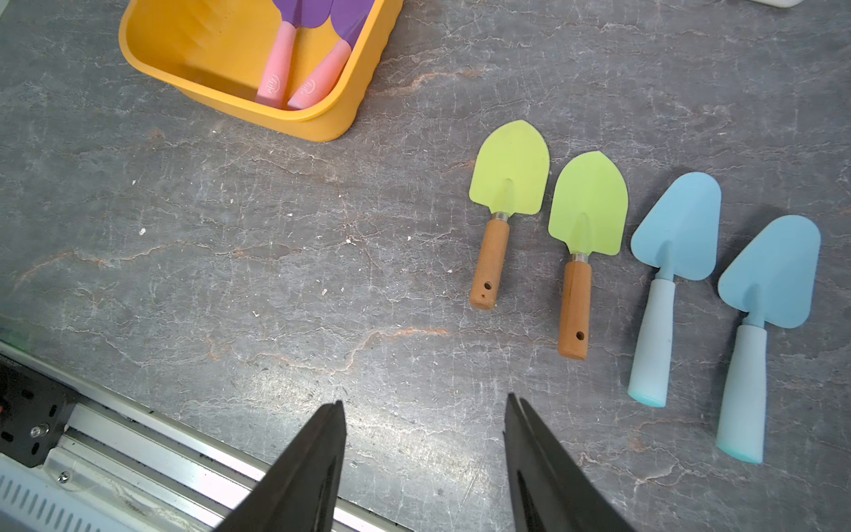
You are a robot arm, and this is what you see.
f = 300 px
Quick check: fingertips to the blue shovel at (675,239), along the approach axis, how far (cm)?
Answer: about 19.8 centimeters
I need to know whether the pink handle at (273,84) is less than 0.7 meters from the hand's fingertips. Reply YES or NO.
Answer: YES
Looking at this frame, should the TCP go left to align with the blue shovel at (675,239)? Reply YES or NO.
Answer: NO
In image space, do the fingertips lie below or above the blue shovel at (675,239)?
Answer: below
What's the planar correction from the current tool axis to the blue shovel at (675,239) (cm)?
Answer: right: 23.9 centimeters, down: 2.2 centimeters
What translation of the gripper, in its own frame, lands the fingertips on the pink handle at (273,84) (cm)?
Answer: left: 15.8 centimeters, up: 10.1 centimeters, forward: 29.6 centimeters
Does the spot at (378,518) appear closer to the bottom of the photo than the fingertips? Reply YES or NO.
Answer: YES
